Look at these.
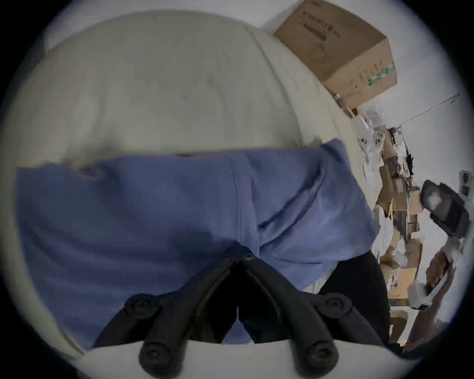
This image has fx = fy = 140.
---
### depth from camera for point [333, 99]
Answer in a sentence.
Point [333, 99] sits about 44.2 centimetres away.

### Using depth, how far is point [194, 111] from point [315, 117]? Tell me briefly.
roughly 25.1 centimetres

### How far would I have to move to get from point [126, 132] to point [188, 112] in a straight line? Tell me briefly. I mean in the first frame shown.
approx 6.1 centimetres

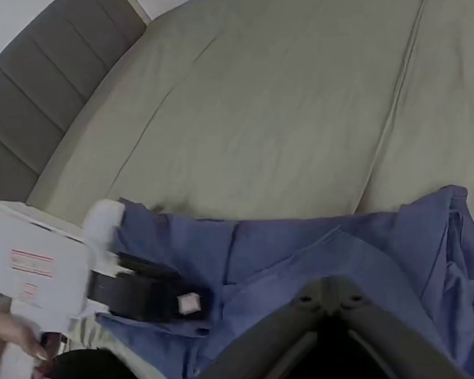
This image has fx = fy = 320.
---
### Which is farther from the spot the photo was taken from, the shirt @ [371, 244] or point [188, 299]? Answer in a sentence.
It's point [188, 299].

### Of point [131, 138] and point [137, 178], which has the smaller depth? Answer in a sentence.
Point [137, 178] is nearer the lens.

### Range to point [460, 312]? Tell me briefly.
About 17.8 centimetres from the camera.

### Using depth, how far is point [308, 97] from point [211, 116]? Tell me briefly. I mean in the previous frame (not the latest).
Around 28.7 centimetres, point to point.

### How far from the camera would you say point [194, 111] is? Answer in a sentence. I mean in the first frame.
I'd say 12.0 centimetres.

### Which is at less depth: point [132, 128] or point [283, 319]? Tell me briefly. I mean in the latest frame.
Point [283, 319], I think.

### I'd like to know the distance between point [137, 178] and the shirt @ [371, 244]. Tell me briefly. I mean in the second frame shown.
Roughly 41.1 centimetres.

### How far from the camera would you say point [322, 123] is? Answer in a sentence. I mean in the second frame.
I'd say 37.1 centimetres.

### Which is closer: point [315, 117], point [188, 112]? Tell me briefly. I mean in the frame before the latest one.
Going with point [188, 112].

